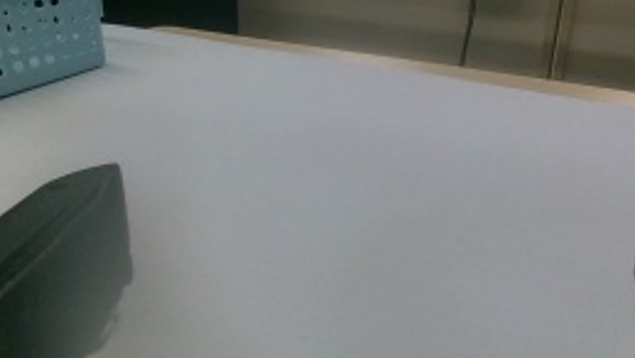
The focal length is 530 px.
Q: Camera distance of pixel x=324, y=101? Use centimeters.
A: Depth: 42.2 cm.
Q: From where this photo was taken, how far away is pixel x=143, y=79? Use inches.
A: 19.1 in.
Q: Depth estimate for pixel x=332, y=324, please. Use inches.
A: Roughly 8.4 in.
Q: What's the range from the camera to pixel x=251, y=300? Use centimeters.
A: Estimated at 22.9 cm.
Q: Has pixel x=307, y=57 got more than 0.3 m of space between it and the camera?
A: yep
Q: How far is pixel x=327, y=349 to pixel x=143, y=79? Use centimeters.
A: Straight line: 35.9 cm.
